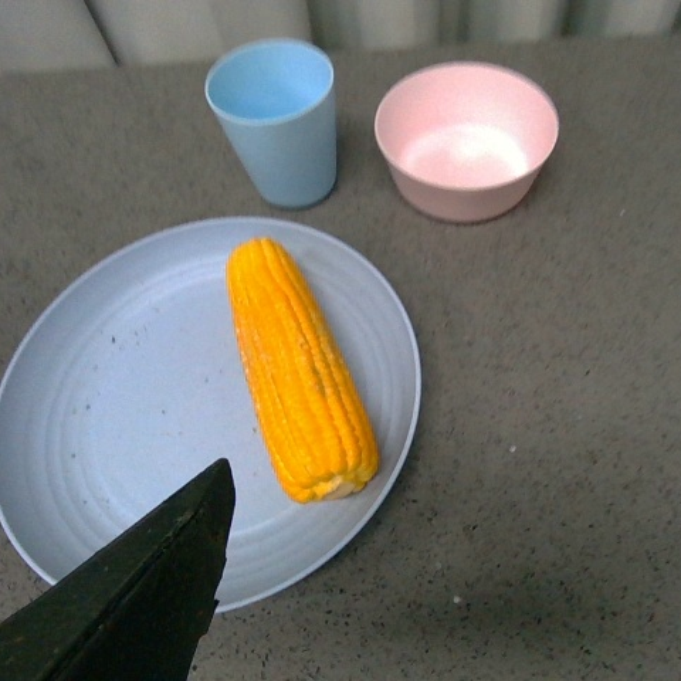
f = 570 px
The remaining forward travel before the fingers are even with the corn at x=314, y=422 is 13.2 centimeters.
The left-right offset of the corn at x=314, y=422 with respect to the end effector is 5.2 centimeters to the left.
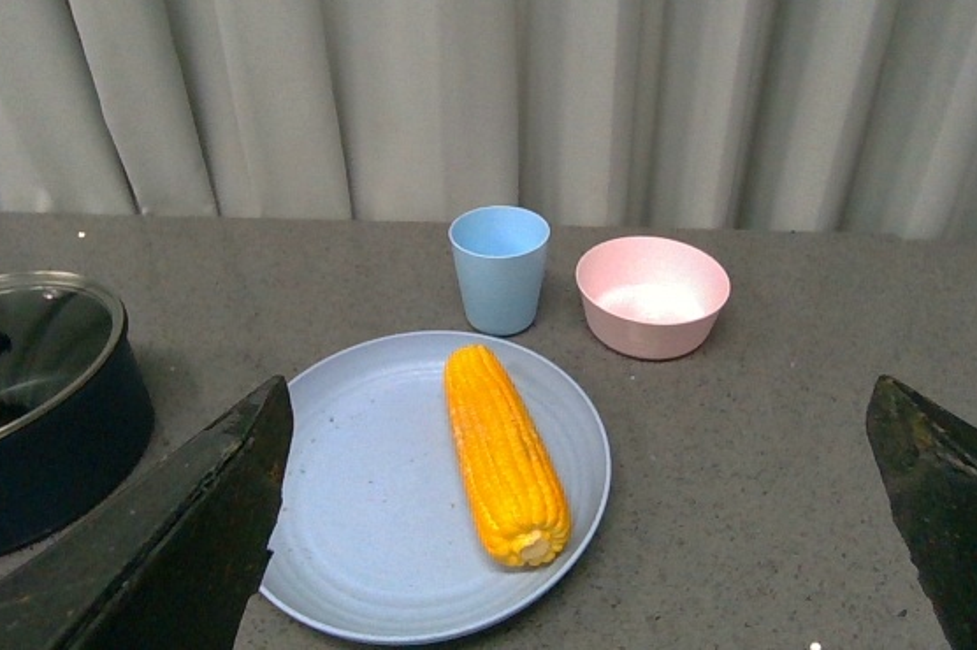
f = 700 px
The remaining forward travel before the fingers are even with the corn at x=517, y=499 is 17.2 centimeters.
The left-right offset of the corn at x=517, y=499 with respect to the end effector is 0.4 centimeters to the left.
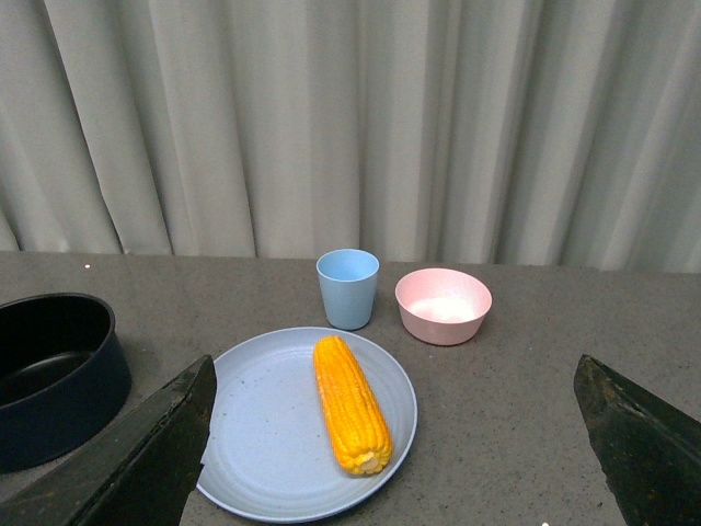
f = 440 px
The remaining forward travel before the fingers are even with the corn at x=356, y=426 is 17.6 centimeters.
The left-right offset of the corn at x=356, y=426 with respect to the end effector is 0.4 centimeters to the left.
